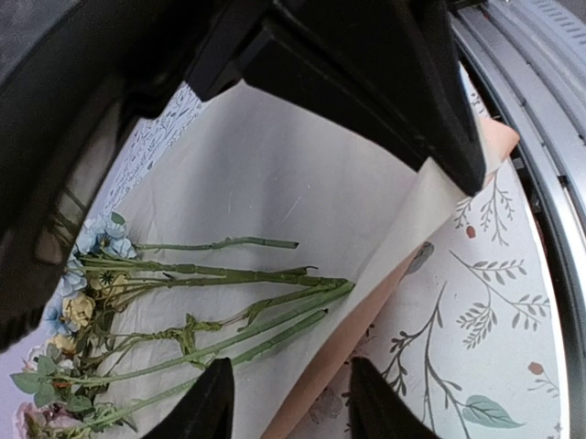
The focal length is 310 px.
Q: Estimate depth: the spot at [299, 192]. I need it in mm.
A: 264 mm
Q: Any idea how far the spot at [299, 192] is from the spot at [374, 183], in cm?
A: 6.8 cm
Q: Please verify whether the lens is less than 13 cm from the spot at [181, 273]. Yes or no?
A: no
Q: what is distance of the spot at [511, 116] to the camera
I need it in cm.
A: 17.8 cm
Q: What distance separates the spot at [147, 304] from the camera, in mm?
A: 313 mm
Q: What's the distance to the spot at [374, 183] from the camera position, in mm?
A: 223 mm
